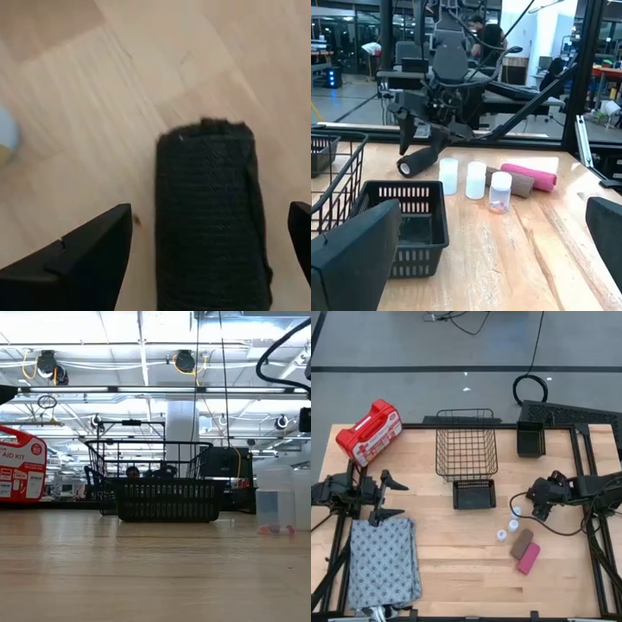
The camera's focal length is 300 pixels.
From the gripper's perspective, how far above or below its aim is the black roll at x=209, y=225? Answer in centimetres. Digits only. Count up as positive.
-0.3
